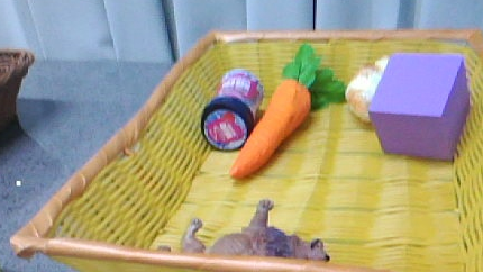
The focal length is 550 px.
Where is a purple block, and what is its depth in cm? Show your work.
Pixel: (419, 101)
Endpoints: (418, 156), (420, 55)
Size in pixels = √((420 − 418)² + (156 − 55)²) = 101 px
Physical size ≈ 8.3 cm
Depth = focal length × physical size / size in pixels = 550 × 8.3 / 101 = 45.2 cm
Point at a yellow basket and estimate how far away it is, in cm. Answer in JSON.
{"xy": [433, 241], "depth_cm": 38.4}
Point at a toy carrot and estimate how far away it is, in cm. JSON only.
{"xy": [310, 87], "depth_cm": 56.2}
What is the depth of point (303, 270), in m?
0.276
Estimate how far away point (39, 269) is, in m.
0.402
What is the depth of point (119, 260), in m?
0.294
